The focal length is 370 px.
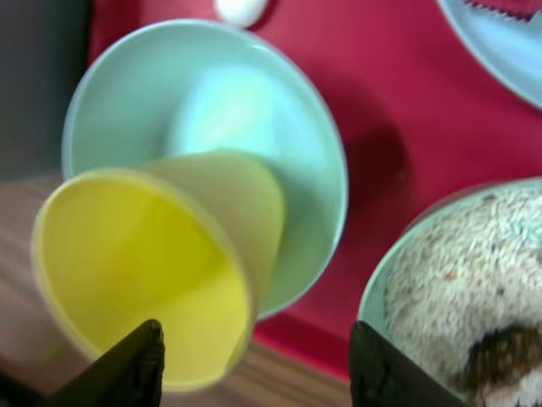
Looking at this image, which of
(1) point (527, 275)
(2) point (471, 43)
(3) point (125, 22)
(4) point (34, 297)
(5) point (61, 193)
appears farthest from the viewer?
(4) point (34, 297)

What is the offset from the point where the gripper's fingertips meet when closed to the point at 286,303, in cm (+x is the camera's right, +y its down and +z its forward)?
(1.0, 0.4, 4.6)

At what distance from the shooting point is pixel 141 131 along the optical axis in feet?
0.568

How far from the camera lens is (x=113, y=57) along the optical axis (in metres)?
0.135

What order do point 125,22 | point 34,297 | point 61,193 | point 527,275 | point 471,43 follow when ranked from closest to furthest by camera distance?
point 61,193
point 471,43
point 527,275
point 125,22
point 34,297

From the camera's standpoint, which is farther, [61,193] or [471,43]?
[471,43]

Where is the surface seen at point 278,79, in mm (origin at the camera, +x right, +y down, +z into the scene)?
(3, -50, 149)

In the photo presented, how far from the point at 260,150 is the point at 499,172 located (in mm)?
102

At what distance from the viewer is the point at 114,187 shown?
11.7 cm

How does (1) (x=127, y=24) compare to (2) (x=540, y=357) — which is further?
(1) (x=127, y=24)

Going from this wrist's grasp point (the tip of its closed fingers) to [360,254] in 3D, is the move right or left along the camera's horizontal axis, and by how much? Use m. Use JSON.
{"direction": "right", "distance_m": 0.048}

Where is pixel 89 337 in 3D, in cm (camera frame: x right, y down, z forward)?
(-6.3, 4.7, 12.4)

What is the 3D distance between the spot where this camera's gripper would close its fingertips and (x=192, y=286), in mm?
58

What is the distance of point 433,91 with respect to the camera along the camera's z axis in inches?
5.97

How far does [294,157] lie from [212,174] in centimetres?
5.5

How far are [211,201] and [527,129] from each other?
12.8 centimetres

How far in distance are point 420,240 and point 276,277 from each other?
0.209 ft

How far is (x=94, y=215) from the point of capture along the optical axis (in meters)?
0.121

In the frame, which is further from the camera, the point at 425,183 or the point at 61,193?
the point at 425,183

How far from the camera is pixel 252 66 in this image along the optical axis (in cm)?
14.9

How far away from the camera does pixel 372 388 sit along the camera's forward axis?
3.04 inches

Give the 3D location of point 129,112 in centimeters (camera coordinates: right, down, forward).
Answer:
(-6.4, -4.1, 16.1)

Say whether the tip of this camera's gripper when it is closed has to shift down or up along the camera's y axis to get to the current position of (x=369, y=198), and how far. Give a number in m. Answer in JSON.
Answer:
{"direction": "up", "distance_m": 0.037}

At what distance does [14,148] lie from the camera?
17.1cm

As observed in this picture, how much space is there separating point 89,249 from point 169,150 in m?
0.075

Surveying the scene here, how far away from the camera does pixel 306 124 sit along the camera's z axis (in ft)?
0.511

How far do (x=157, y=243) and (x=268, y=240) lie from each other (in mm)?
49
